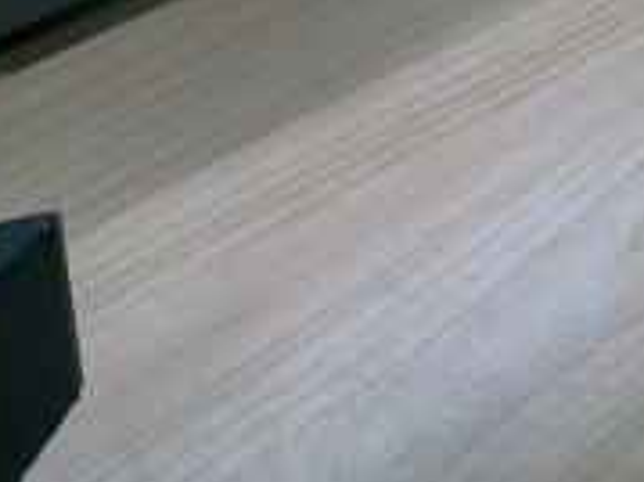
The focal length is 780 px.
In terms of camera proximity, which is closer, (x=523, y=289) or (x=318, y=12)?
(x=523, y=289)

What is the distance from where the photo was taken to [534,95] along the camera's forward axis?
13.4 centimetres

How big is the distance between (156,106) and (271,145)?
24mm

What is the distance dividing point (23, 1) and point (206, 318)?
71 millimetres

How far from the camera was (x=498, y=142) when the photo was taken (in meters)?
0.128

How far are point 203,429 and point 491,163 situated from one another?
0.199 feet

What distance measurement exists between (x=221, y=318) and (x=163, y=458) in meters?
0.021

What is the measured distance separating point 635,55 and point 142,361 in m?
0.101

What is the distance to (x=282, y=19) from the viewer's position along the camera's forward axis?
155mm

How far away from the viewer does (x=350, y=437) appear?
0.326ft

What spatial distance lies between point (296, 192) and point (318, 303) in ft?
0.071

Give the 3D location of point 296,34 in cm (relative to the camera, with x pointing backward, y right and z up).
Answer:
(-15.2, -0.5, 4.1)

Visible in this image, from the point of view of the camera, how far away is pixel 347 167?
128 mm

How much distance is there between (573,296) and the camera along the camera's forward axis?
0.108 metres

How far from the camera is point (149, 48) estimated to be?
0.500 feet

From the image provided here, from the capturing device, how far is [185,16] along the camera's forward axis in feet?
0.519

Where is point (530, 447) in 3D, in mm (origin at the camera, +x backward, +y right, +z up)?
(-96, 26, -25)

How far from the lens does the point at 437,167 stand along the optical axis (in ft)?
0.413

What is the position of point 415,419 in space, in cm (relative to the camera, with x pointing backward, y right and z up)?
(-10.0, 1.2, -2.2)

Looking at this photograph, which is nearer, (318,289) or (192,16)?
(318,289)
